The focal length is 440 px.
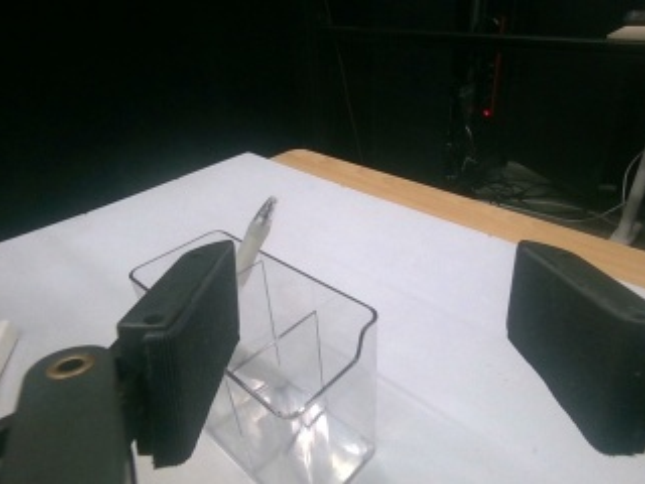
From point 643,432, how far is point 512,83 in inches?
82.59

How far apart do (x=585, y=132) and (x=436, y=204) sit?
1492 mm

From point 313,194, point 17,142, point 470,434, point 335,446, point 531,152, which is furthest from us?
point 531,152

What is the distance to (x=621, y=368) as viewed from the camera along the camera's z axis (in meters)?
0.063

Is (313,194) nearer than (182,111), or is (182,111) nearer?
(313,194)

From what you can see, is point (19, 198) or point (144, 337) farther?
point (19, 198)

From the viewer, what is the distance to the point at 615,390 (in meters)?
0.064

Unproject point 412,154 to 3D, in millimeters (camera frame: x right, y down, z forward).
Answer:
(352, -344, 1713)

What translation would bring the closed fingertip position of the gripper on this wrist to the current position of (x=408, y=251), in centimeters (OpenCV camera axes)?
(7.3, 0.2, 31.3)

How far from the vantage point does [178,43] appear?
39.97 inches

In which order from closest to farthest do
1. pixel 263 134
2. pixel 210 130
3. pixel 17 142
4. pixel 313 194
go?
pixel 313 194, pixel 17 142, pixel 210 130, pixel 263 134

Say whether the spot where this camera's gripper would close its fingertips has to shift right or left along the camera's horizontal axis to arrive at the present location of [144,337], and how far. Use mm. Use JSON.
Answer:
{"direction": "left", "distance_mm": 37}

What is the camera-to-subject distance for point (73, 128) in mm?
879

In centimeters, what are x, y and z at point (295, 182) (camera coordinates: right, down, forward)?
(-3.6, -7.9, 58.3)

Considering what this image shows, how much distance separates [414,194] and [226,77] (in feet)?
2.574

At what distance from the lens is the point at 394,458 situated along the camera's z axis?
24.5 cm

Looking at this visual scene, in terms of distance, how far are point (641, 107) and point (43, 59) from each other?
1773mm

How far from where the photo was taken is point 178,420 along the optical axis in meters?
0.070

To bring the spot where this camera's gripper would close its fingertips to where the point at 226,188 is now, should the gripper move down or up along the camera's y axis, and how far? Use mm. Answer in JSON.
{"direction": "up", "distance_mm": 77}

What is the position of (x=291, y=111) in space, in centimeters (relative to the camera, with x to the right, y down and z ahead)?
(-9.7, -40.9, 137.9)

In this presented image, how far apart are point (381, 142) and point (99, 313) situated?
4.653ft

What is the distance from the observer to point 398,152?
1.691 metres

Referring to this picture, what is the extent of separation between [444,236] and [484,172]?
1.799m

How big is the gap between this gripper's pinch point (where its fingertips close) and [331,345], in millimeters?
126

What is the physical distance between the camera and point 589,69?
1590 millimetres

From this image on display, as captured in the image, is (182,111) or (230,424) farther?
(182,111)

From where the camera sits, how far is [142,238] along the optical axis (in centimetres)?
47.4
